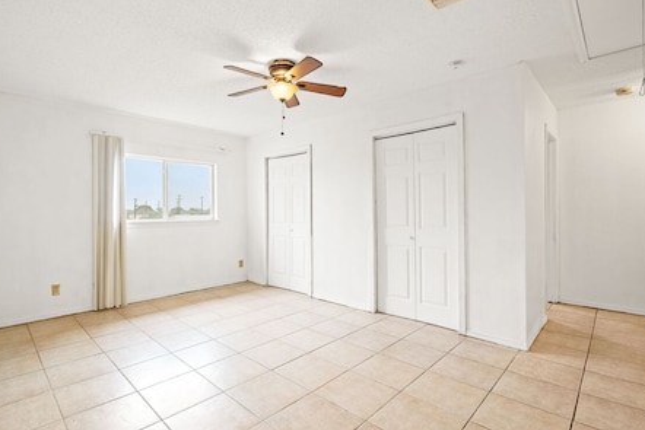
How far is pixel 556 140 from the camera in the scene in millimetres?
4628

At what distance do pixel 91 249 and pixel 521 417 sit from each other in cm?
465

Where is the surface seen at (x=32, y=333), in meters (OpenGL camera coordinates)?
(-3.08, -1.24, -3.32)

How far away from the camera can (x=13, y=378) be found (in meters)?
2.44

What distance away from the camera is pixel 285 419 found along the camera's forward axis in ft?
6.93

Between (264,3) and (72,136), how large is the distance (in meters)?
3.33

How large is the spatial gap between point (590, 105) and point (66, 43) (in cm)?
573

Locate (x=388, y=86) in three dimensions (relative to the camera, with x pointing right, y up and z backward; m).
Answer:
(0.68, 1.39, -3.66)

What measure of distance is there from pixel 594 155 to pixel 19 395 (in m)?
6.32

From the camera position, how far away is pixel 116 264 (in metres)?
4.19

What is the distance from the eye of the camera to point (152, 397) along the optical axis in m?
2.30

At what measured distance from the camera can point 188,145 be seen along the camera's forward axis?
5054mm

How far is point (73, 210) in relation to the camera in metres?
3.93

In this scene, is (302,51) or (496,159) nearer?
(302,51)

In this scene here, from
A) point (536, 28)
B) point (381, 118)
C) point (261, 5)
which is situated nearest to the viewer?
point (261, 5)

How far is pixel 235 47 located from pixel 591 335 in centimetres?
431

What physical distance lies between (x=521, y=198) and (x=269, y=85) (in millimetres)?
2463

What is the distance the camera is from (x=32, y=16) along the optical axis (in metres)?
2.07

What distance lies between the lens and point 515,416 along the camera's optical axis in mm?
2244

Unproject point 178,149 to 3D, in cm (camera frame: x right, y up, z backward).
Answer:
(-224, 102, -497)

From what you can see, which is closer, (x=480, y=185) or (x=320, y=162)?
(x=480, y=185)

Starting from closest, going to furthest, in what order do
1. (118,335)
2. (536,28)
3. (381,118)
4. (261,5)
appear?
(261,5)
(536,28)
(118,335)
(381,118)
